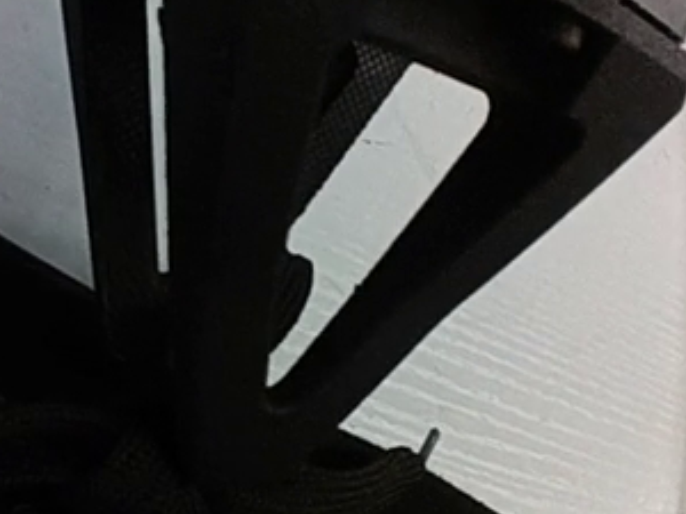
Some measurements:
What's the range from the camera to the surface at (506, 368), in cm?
21.5 centimetres
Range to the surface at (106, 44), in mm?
95 millimetres
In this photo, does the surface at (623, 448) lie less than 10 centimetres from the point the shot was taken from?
no
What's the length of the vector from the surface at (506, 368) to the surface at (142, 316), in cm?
13.5 centimetres
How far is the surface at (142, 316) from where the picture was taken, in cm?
10.5 centimetres
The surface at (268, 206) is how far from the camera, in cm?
7.4 centimetres
